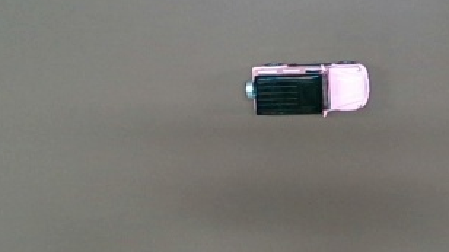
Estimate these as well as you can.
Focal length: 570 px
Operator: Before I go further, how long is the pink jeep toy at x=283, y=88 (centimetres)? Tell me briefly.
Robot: The real-world length of the pink jeep toy at x=283, y=88 comes to approximately 13.1 centimetres.
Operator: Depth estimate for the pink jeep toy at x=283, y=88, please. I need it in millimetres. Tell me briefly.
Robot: The pink jeep toy at x=283, y=88 sits 590 millimetres from the camera.
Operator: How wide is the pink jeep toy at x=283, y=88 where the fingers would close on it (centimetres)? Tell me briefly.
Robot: The true width of the pink jeep toy at x=283, y=88 is 5.1 centimetres.
